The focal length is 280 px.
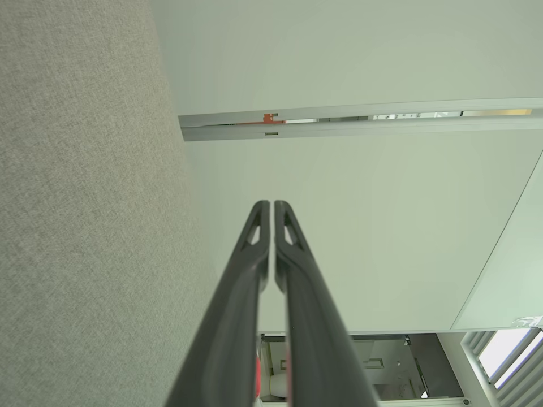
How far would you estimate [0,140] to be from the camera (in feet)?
0.443

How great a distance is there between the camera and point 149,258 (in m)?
0.281

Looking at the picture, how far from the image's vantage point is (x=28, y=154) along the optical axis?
15.1 centimetres

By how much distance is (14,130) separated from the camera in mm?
142

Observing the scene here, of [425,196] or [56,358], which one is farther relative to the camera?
[425,196]

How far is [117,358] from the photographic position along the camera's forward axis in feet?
0.747

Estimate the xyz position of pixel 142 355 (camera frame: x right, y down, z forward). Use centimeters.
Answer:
(-12.6, 14.9, 26.6)

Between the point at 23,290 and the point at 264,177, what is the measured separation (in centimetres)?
68.5

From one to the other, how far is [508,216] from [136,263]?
1.078m

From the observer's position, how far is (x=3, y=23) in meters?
0.133

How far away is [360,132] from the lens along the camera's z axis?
727 millimetres

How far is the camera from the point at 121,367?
9.20 inches

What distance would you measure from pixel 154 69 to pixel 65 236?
0.226 meters

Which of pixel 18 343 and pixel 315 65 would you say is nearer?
pixel 18 343

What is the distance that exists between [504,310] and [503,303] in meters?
0.068

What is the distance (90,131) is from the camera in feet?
0.658

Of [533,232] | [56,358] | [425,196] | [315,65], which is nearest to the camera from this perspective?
[56,358]

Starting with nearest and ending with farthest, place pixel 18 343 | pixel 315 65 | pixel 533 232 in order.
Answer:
pixel 18 343 < pixel 315 65 < pixel 533 232

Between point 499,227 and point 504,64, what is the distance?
528 mm

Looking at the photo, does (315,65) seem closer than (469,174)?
Yes

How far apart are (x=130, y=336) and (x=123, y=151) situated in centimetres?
16.8

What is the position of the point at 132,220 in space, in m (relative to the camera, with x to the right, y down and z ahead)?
(-0.129, 0.015, 0.253)

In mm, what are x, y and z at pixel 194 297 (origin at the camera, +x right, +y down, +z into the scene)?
(-114, 139, 410)
